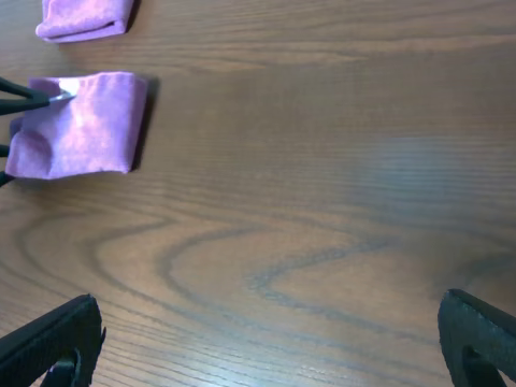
| L/R offset to the cloth at pixel (75, 135) | 203 mm to the left |
| the cloth at pixel (75, 135) depth estimate | 374 mm |
